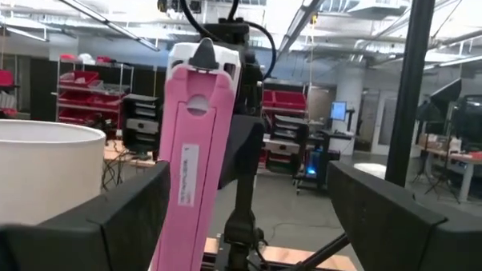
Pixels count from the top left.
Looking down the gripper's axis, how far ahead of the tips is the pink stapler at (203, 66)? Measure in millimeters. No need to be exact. 61mm
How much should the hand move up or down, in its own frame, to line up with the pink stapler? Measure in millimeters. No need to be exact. up 38mm
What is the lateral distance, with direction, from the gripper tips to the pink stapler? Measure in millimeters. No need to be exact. left 25mm
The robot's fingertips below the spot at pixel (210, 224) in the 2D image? no
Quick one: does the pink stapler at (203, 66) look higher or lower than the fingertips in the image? higher
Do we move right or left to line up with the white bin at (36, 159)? left
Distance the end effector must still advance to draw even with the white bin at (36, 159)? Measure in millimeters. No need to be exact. 113mm
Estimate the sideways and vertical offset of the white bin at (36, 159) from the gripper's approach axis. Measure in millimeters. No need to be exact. left 184mm and down 50mm
